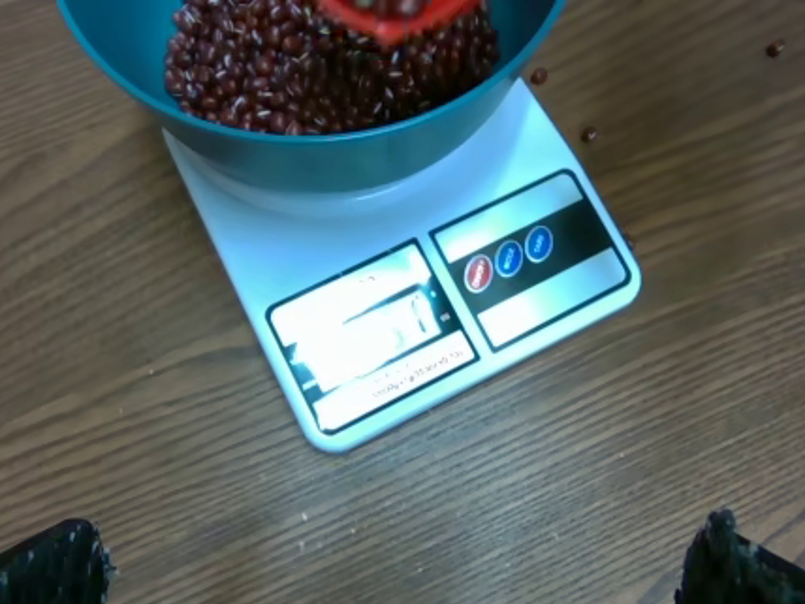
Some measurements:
### Does the blue bowl at column 358, row 160 lie on the left-hand or right-hand side of the gripper?
left

### I need the approach-axis distance from the fingertips to the scoop at column 392, row 29. (Unit: millimetres)
about 192 mm

### How far is the fingertip position from the scale at column 412, row 281, in millimetres?
about 160 mm

### In the wrist camera image, what side-to-side and up-down translation aligns the tool tip with the scoop at column 392, row 29, in millimetres?
left by 4 mm, then up by 77 mm

### i need the depth for the blue bowl at column 358, row 160
(Unit: millimetres)
about 193 mm

### wrist view, how much up or down to line the jaws with the blue bowl at column 358, row 160, in millimetres?
up by 38 mm

